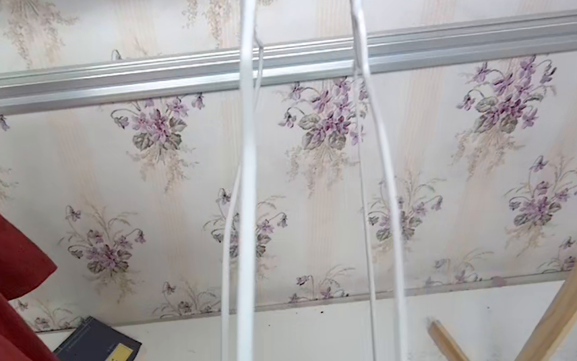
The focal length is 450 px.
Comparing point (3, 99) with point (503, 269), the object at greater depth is point (503, 269).
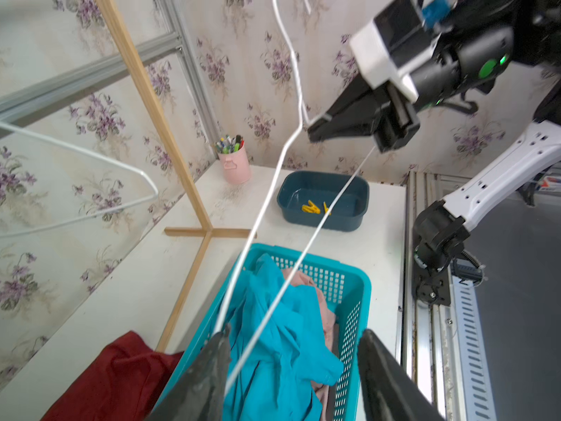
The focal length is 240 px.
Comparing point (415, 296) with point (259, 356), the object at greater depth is point (415, 296).
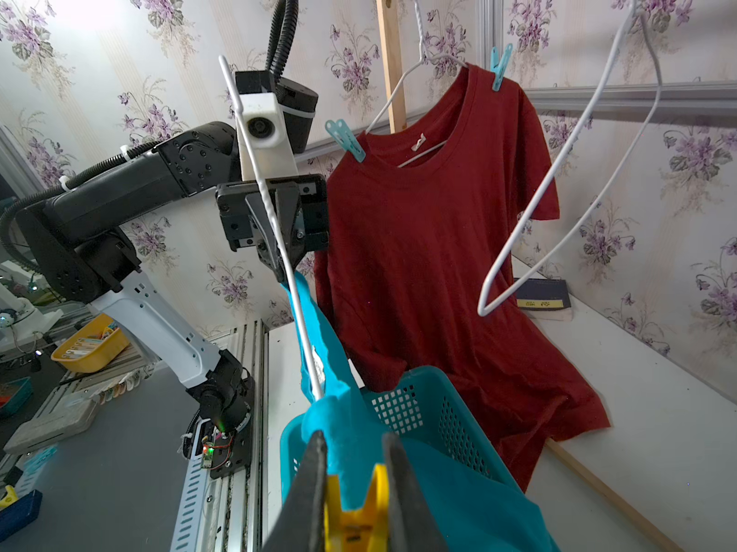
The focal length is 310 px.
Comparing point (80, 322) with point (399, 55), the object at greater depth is point (80, 322).
